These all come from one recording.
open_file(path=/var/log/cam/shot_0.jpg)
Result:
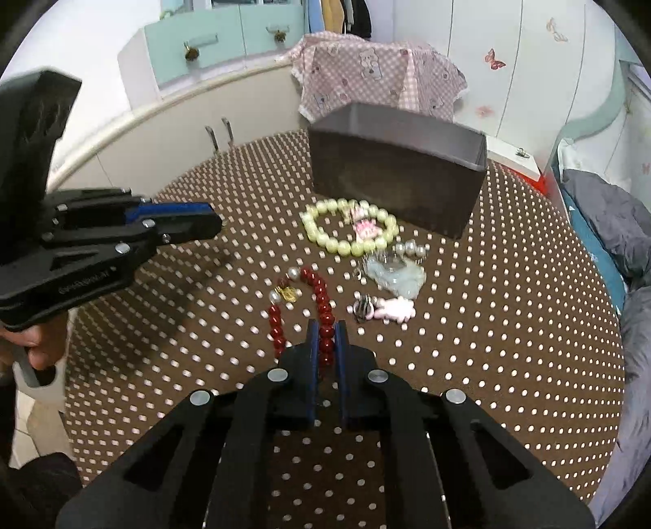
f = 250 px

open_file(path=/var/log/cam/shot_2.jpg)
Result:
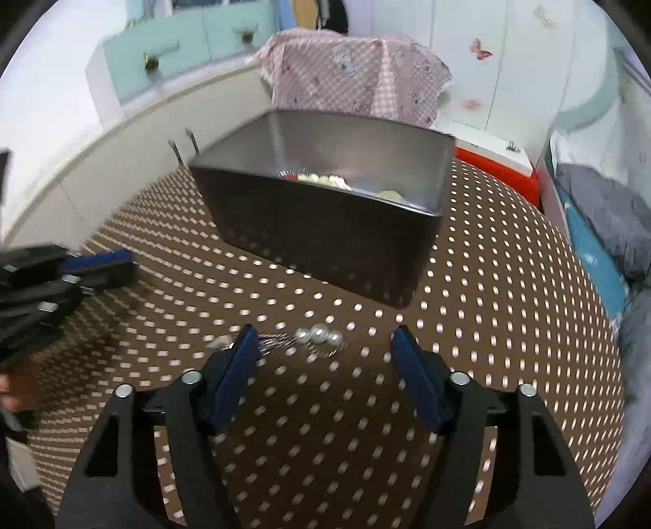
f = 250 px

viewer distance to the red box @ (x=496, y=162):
0.909 metres
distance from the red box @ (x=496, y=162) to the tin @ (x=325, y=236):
1.226 metres
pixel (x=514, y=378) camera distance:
0.099 metres
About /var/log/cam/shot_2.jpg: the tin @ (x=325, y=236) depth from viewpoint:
0.117 metres
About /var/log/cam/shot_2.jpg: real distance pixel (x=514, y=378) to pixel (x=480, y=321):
0.042 metres
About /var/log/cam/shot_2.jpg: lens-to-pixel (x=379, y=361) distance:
0.117 metres
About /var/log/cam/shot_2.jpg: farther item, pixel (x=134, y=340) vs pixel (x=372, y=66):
Pixel (x=372, y=66)
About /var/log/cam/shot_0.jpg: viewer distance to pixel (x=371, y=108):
0.220 metres
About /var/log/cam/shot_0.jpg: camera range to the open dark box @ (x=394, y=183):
0.179 metres
